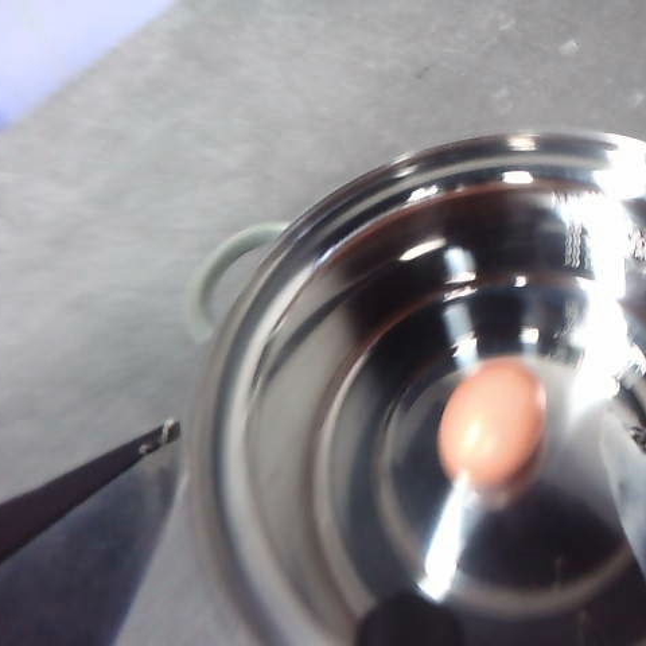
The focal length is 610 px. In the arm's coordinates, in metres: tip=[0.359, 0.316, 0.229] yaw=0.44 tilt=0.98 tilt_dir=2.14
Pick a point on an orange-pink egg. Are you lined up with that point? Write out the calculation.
Orange-pink egg: pixel (494, 420)
Going straight down, the gripper lands at: (465, 588)
Offset right in the picture ≈ 0.020 m
Offset up in the picture ≈ 0.056 m
Picture right, in the arm's axes = (cos(yaw), sin(yaw)) = (cos(0.44), sin(0.44)) = (0.905, 0.426)
Picture up, in the arm's axes = (-sin(yaw), cos(yaw)) = (-0.426, 0.905)
Move = offset right · picture right + offset up · picture up = 0.020 · (0.905, 0.426) + 0.056 · (-0.426, 0.905) = (-0.006, 0.059) m
New position = tip + move = (0.359, 0.316) + (-0.006, 0.059) = (0.353, 0.375) m
Distance to move = √((-0.006)² + 0.059²) = 0.059 m
Lined up (within 0.02 m)? 0.059 ≥ 0.02, so no
